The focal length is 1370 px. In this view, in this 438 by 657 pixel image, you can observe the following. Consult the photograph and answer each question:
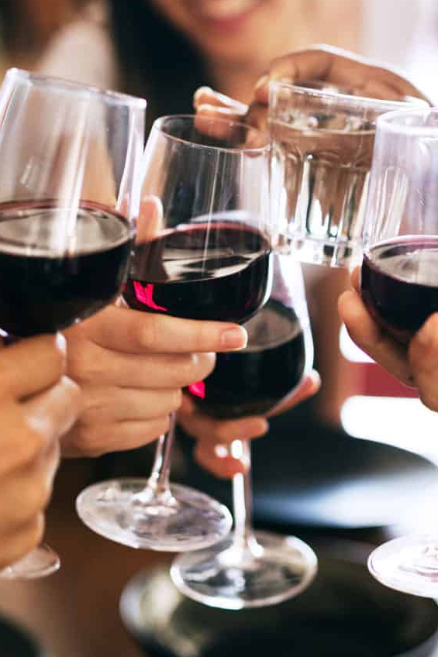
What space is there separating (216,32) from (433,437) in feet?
2.31

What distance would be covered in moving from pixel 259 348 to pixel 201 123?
0.55 ft

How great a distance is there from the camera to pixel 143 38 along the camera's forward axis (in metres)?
2.04

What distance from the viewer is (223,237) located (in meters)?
0.78

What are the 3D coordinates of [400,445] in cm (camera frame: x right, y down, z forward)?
(19, 12, 141)

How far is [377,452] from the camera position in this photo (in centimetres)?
139

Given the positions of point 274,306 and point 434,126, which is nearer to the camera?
point 434,126

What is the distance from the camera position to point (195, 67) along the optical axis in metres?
1.95

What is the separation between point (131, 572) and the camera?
1179 mm

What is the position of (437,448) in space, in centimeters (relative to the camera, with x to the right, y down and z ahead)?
(23, 12, 144)

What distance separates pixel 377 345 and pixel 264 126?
164 mm

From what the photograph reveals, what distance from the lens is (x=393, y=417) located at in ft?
4.97

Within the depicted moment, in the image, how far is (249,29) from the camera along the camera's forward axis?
6.18 feet

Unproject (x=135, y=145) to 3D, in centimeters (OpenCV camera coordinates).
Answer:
(-4, -9, 70)

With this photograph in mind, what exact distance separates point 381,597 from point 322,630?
0.20ft

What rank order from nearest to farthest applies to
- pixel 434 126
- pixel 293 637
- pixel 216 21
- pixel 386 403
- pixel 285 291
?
pixel 434 126 → pixel 285 291 → pixel 293 637 → pixel 386 403 → pixel 216 21

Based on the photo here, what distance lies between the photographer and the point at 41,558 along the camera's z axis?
88 centimetres

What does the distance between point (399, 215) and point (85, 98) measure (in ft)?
0.56

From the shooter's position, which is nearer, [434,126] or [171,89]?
[434,126]

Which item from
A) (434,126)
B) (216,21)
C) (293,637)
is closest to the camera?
(434,126)

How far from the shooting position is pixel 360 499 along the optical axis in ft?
4.26

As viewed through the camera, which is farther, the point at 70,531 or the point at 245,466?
the point at 70,531

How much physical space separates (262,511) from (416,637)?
0.81 ft
